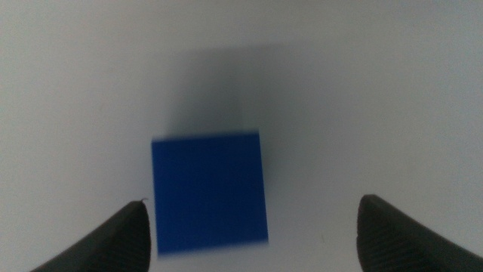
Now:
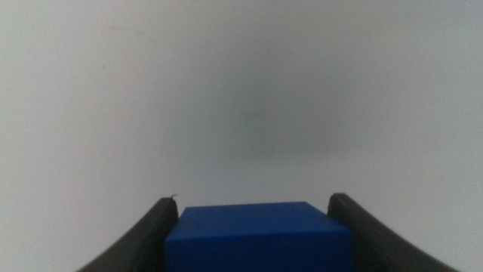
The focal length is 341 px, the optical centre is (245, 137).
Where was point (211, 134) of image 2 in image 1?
hidden
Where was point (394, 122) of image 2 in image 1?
[403, 146]
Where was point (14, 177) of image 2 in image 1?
[21, 220]
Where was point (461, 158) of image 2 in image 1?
[470, 179]
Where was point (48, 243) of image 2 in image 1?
out of view
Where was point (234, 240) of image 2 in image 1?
moved
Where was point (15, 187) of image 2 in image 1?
[22, 230]
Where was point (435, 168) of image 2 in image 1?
[446, 190]
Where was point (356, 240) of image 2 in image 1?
on the gripper
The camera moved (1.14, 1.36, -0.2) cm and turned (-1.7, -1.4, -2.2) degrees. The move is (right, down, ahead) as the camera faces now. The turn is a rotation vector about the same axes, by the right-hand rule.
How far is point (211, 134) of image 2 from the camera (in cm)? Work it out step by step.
Match in image 1: hidden, so can't triangulate
Estimated depth ≈ 21.5 cm
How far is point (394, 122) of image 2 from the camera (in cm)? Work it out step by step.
Match in image 1: (403, 146)
Lens distortion: small
Corrected for the turn = (403, 146) rotated by (1.7, 1.4, 2.2) degrees = (413, 142)
Disparity in y = 142 − 122 = 20 px
Pixels from centre = 142 − 137 = 5 px
Depth = (focal length × move down − pixels from centre × move ahead) / disparity = (341 × 1.36 − 5 × (-0.2)) / 20 = (463.76 − (-1)) / 20 = 464.76 / 20 = 23.2 cm
